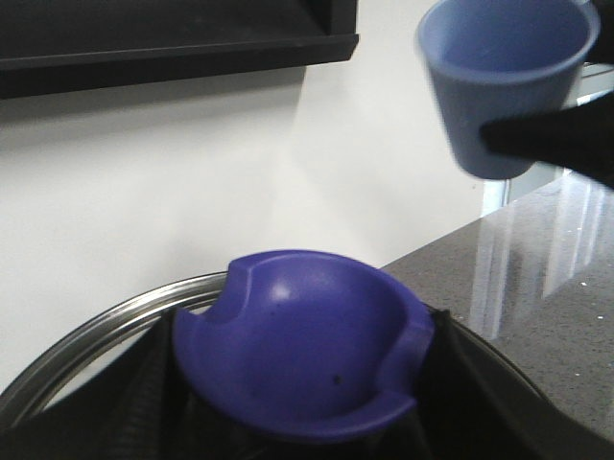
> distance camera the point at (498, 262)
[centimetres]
Looks like 69.6 centimetres.
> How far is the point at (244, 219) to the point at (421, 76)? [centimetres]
roughly 30.9 centimetres
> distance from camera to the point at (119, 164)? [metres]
Around 0.395 metres.
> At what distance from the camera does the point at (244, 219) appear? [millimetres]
The depth is 497 millimetres.
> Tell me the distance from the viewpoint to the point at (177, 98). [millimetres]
Estimated at 413 millimetres.
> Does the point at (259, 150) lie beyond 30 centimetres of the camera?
yes
